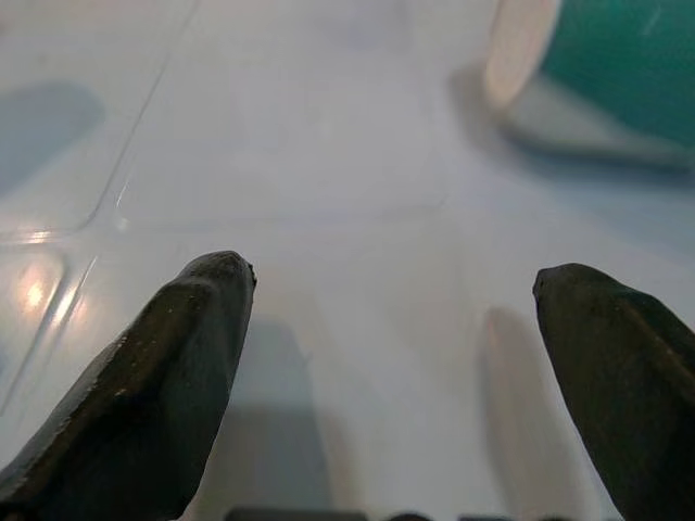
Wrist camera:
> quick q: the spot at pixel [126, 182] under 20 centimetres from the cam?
yep
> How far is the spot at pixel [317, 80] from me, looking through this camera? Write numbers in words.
eighteen centimetres
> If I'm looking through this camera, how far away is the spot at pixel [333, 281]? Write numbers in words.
twelve centimetres
